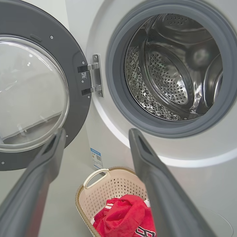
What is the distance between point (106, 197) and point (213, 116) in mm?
445

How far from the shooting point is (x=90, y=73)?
1.773 feet

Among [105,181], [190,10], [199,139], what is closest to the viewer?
[190,10]

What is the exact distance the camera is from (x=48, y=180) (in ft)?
0.257

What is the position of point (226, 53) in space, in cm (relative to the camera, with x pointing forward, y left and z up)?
(32.5, -18.9, 11.5)

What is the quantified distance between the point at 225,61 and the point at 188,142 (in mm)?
200

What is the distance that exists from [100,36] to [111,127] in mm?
294

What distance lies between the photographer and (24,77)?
361 millimetres

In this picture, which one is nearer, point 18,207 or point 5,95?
point 18,207

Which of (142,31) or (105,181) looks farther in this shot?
(105,181)

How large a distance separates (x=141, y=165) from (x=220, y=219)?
19.38 inches

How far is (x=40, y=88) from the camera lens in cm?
39.0

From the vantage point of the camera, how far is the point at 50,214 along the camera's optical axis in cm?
57.5

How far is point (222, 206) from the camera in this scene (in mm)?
424

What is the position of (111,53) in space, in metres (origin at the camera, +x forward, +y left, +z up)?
(0.486, 0.022, 0.191)

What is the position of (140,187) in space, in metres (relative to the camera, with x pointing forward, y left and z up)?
(0.564, -0.074, -0.238)

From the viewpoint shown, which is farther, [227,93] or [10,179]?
[10,179]

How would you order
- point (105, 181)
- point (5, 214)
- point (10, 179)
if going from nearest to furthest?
point (5, 214), point (105, 181), point (10, 179)

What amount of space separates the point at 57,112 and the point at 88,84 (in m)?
0.147

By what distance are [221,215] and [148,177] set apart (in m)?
0.482

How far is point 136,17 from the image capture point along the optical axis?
0.407m

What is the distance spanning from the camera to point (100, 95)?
1.881 feet

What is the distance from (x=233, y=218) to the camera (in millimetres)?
419
